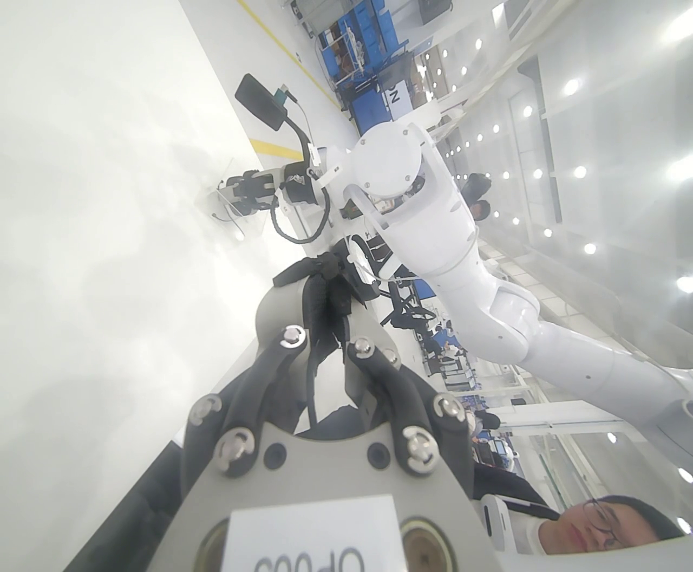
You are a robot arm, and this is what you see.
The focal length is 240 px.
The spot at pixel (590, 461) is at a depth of 449.5 cm.
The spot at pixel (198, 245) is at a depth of 32.7 cm.
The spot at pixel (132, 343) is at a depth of 22.8 cm.
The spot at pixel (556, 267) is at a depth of 514.8 cm.
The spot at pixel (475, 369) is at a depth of 529.3 cm.
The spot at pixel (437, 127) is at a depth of 607.1 cm.
